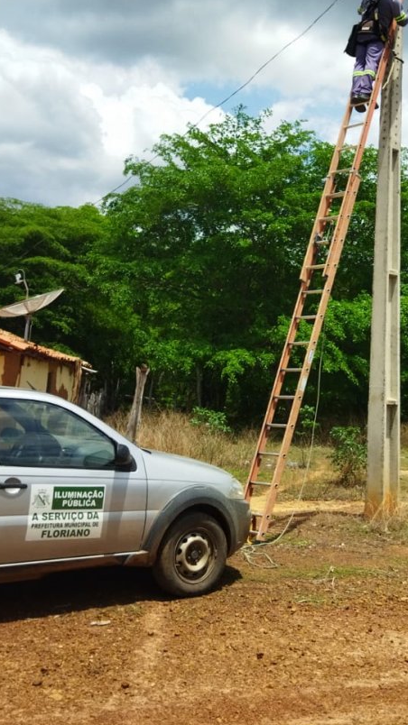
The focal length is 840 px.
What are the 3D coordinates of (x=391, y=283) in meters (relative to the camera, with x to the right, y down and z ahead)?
(2.47, -1.04, 10.92)

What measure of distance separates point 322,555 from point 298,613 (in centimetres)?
220

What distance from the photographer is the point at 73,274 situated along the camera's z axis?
97.8 feet

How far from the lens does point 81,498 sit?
21.4 feet

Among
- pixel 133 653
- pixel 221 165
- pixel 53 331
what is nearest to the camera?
pixel 133 653

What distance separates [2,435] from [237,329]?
1965 cm

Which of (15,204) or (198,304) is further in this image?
(15,204)

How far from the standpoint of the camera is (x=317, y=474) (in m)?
16.0

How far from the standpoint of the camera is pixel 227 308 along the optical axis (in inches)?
1018

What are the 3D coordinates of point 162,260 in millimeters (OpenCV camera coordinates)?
(-1286, -3218, 26135)

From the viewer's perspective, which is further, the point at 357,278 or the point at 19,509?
the point at 357,278

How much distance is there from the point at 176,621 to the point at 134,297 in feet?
66.1

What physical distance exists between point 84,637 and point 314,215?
19.5m

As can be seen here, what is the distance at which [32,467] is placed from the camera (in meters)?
6.38

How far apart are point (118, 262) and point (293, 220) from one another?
584cm

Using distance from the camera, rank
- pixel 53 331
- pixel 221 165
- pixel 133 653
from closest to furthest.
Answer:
pixel 133 653
pixel 221 165
pixel 53 331

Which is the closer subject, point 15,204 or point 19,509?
point 19,509

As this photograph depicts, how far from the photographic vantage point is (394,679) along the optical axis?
5603 mm

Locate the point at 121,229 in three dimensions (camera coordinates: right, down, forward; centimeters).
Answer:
(-264, -426, 2663)

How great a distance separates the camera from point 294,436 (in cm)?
2638

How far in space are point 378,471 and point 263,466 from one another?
7586 millimetres

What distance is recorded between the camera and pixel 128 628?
6408mm

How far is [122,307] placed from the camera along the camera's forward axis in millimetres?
26720
